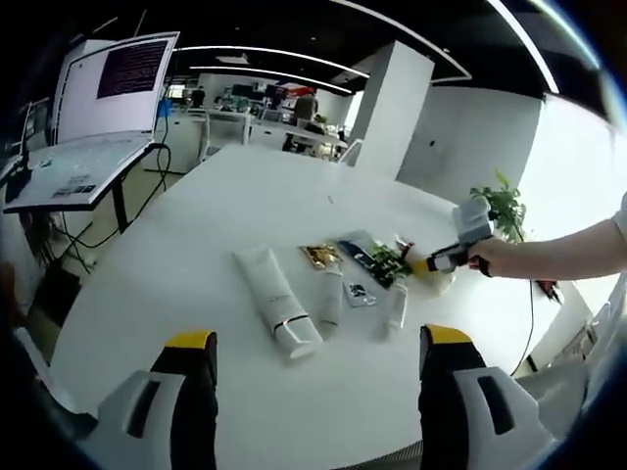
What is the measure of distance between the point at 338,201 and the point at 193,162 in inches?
92.04

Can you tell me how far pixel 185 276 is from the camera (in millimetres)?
241

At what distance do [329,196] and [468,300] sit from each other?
49.1 cm

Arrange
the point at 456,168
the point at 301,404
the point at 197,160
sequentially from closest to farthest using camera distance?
1. the point at 301,404
2. the point at 197,160
3. the point at 456,168

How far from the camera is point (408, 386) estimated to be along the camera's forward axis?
18.5cm

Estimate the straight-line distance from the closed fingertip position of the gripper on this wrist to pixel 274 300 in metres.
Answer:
0.12

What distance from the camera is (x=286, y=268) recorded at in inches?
12.51

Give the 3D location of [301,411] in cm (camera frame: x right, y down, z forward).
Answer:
(-1.6, 17.0, 14.5)

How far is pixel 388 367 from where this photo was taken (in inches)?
8.15

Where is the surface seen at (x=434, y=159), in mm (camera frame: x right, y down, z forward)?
(1955, -1267, 2909)

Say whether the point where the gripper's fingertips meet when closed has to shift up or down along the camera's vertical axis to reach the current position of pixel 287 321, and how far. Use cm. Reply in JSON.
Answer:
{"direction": "down", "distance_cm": 4.1}

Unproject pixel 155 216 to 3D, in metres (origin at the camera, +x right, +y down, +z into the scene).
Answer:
(-0.324, -0.036, 0.320)

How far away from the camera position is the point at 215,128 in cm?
160.0

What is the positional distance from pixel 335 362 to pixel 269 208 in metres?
0.36

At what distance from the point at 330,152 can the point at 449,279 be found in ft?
12.32

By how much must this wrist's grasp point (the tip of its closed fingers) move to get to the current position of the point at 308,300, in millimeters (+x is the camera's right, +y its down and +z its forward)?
(-10, 39, 151)

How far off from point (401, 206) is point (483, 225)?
1.792 ft

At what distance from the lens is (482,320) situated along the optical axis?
309 mm

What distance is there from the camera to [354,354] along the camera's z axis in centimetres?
21.6

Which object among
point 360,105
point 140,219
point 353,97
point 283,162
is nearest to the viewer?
point 140,219

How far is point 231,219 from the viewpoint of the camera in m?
0.39

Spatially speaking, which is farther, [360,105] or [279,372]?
[360,105]

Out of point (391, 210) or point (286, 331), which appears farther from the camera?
point (391, 210)

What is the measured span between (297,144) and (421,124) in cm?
253.0

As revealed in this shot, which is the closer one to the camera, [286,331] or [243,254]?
[286,331]

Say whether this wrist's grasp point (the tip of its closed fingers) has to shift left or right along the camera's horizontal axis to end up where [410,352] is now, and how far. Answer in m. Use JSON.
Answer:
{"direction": "right", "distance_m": 0.130}

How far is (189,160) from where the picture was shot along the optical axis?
2090mm
